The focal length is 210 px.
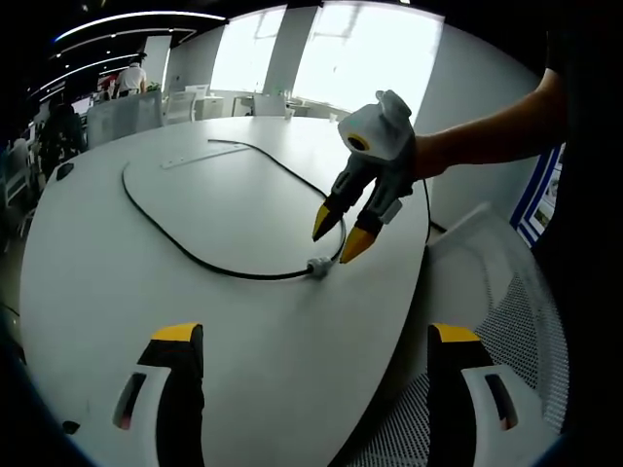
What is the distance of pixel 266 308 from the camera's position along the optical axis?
21.2 centimetres

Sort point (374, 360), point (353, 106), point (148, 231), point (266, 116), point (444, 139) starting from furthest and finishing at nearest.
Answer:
point (353, 106), point (266, 116), point (148, 231), point (444, 139), point (374, 360)

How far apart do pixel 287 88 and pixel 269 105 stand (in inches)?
75.68

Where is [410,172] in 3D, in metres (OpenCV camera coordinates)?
(0.117, -0.078, 0.226)

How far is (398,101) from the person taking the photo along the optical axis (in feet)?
0.534

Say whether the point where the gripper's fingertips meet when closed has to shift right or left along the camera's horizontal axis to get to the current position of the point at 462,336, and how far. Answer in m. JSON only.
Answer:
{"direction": "right", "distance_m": 0.073}

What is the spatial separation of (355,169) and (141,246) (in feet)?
1.045

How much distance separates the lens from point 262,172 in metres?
0.477

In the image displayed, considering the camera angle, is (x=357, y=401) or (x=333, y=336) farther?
(x=333, y=336)

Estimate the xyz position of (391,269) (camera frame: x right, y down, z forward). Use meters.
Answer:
(0.124, 0.054, 0.314)

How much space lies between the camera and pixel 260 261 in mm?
264

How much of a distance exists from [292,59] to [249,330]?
12.178 feet

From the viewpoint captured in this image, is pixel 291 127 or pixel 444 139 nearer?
pixel 444 139

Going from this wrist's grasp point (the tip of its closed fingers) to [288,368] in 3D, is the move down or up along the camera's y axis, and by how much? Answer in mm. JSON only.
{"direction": "down", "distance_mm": 66}

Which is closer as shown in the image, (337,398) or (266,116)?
(337,398)

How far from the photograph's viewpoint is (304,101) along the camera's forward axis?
261.9 cm

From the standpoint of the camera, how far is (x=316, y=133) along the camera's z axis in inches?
42.22

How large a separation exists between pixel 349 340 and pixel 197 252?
219 millimetres

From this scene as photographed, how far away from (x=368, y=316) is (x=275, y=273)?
0.417 ft

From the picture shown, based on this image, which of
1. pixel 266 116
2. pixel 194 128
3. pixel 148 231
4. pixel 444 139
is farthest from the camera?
pixel 266 116

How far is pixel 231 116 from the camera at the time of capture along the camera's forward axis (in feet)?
9.868

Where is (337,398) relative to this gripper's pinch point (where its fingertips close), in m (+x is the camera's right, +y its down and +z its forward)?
(0.017, 0.094, 0.034)

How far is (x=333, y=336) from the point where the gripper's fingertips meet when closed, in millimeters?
104

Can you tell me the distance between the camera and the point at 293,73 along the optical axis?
2.534 meters

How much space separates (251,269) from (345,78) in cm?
306.8

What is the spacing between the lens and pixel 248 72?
2.893 m

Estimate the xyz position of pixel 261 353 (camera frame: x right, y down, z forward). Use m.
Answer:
(-0.051, 0.112, 0.171)
